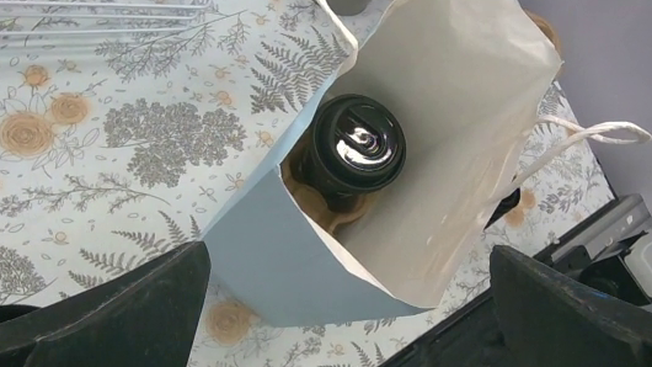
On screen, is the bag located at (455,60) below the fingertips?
No.
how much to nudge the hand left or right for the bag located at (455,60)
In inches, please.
It's 3.2 in right.
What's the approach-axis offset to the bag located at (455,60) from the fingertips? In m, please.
The bag located at (455,60): 0.240 m.
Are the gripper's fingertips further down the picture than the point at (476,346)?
No.
